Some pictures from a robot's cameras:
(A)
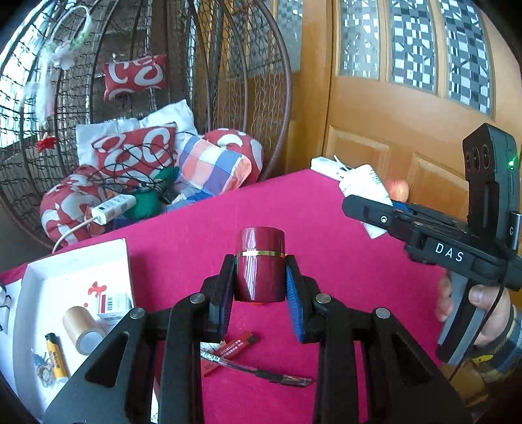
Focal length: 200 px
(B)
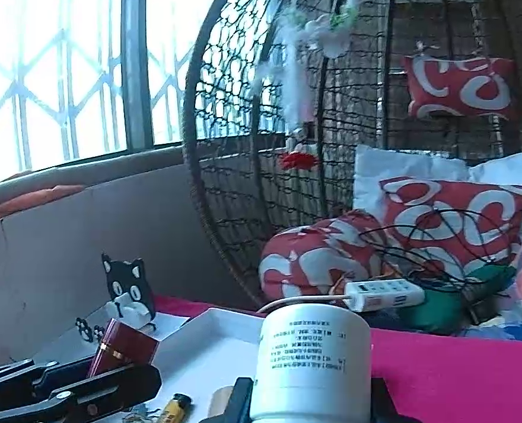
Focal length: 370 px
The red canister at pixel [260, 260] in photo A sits 100 mm from the camera.
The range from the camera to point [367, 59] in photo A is 432 mm.
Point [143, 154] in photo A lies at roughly 679 mm from the camera.
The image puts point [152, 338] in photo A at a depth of 62 mm.
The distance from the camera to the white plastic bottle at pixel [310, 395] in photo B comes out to 82 mm.
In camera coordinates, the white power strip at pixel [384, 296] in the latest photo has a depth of 521 mm.
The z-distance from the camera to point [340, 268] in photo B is 599 mm.
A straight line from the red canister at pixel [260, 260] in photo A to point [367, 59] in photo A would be 710 mm long.
